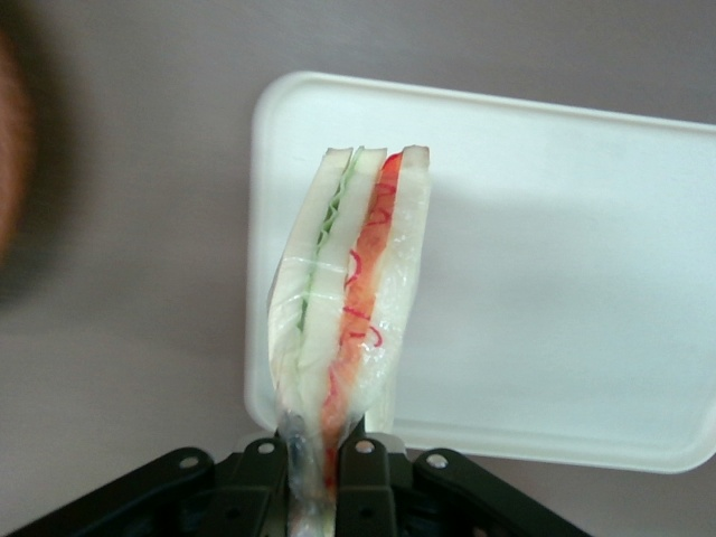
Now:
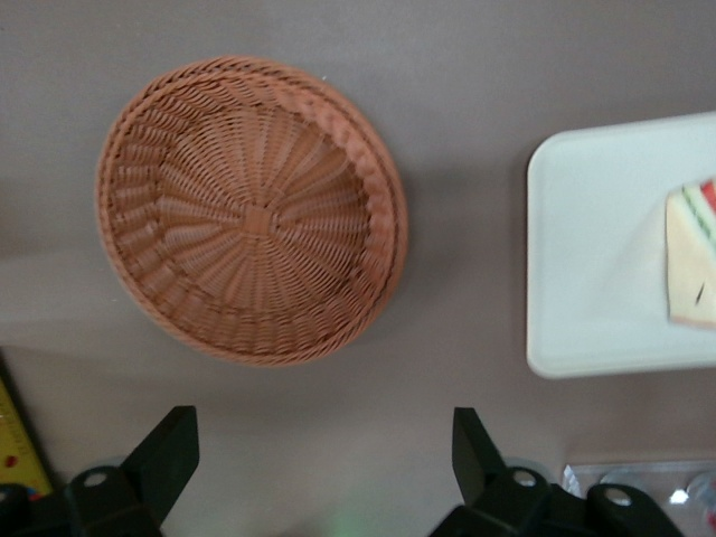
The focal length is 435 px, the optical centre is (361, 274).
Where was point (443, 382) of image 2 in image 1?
[134, 412]
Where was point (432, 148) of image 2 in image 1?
[119, 51]
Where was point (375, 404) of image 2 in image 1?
[34, 426]
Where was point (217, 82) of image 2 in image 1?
out of view
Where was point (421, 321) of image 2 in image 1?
[101, 319]
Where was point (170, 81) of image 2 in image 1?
out of view
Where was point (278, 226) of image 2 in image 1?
out of view
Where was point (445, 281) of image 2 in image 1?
[138, 267]
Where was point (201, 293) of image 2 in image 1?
out of view
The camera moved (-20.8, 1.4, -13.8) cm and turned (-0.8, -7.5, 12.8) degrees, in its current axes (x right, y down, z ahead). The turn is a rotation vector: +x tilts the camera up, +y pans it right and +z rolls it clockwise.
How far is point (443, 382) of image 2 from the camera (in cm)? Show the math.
Match in image 1: (134, 412)
Lens distortion: small
Without the rotation = (134, 412) rotated by (0.8, 7.5, -12.8) degrees = (235, 437)
Shift in x = 235 − 443 = -208 px
Pixels from centre = 235 − 361 = -126 px
Depth = (focal length × move right − pixels from centre × move ahead) ÷ shift = (435 × (-20.8) − (-126) × (-13.8)) ÷ (-208) = (-9048 − 1738.8) ÷ (-208) = -10786.8 ÷ (-208) = 51.9 cm
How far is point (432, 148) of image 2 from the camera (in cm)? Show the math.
Match in image 1: (119, 51)
Lens distortion: small
Without the rotation = (119, 51) rotated by (0.8, 7.5, -12.8) degrees = (147, 108)
Shift in x = 147 − 432 = -285 px
Pixels from centre = 147 − 361 = -214 px
Depth = (focal length × move right − pixels from centre × move ahead) ÷ shift = (435 × (-20.8) − (-214) × (-13.8)) ÷ (-285) = (-9048 − 2953.2) ÷ (-285) = -12001.2 ÷ (-285) = 42.1 cm
